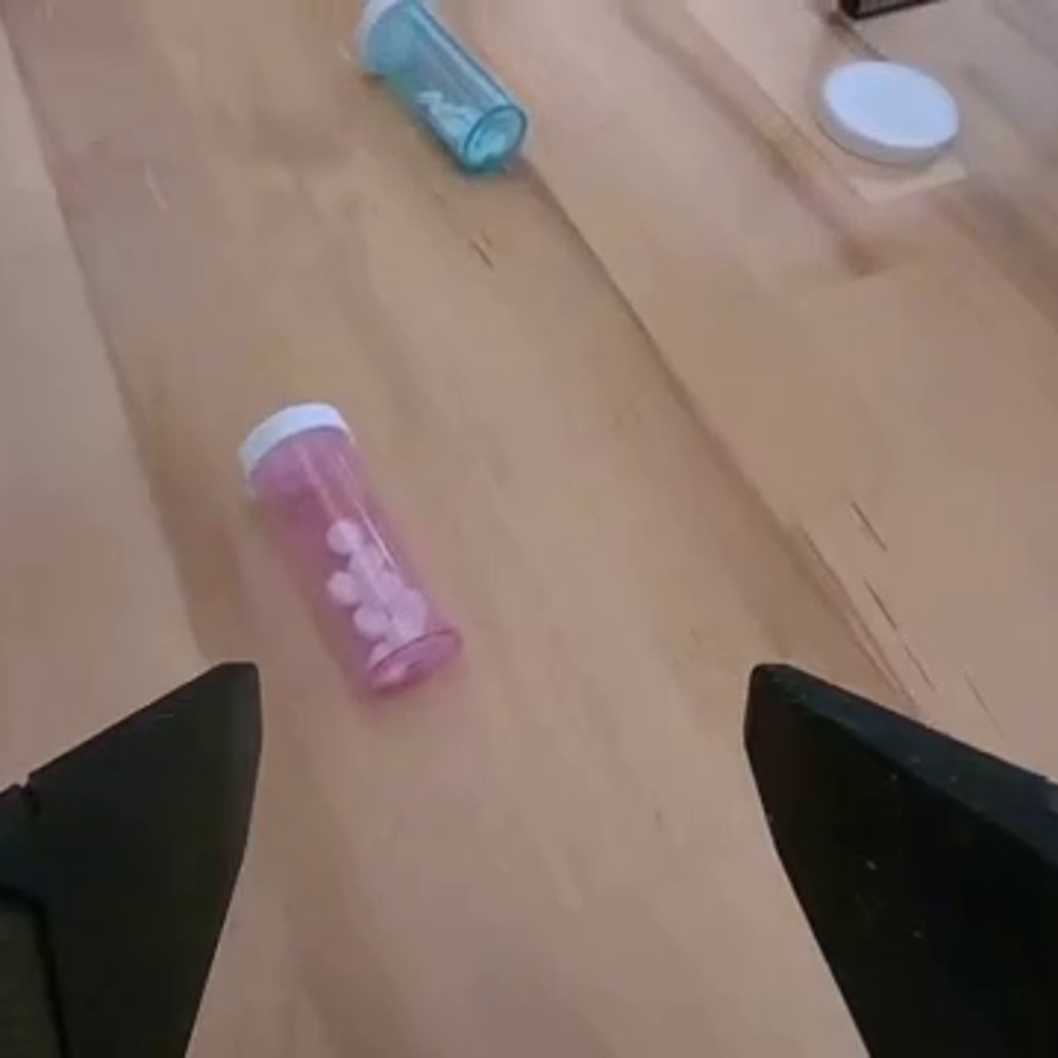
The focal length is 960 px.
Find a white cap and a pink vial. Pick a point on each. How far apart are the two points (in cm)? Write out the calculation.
White cap: pixel (891, 113), depth ≈ 31.0 cm
Pink vial: pixel (389, 630), depth ≈ 20.4 cm
Offset in the image plane ≈ 22.6 cm
Depth offset = 31.0 - 20.4 = 10.6 cm
Total distance = √(offset in the image plane² + depth offset²) = √(22.6² + 10.6²) = 25.0 cm
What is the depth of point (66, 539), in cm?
21.9
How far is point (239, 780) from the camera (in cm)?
9.6
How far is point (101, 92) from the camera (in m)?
0.302
